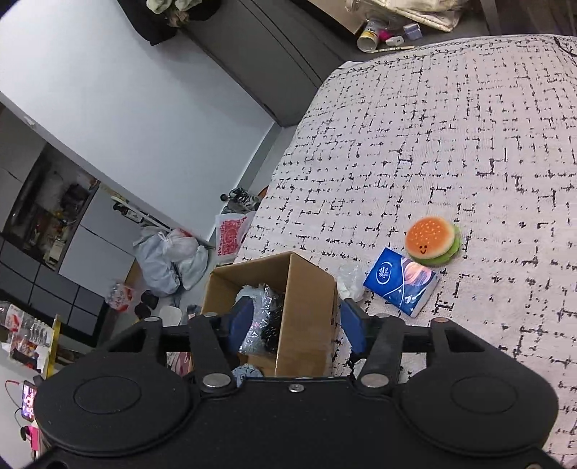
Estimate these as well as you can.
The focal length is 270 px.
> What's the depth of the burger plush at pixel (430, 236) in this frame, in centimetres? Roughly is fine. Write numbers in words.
Twenty-five centimetres
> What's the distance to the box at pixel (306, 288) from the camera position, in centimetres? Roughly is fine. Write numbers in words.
Twenty-eight centimetres
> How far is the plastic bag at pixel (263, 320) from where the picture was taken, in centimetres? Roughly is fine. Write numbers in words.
Thirty centimetres
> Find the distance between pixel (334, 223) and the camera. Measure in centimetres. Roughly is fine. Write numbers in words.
Forty centimetres
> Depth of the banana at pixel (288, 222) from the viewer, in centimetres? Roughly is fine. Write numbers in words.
Not in this picture
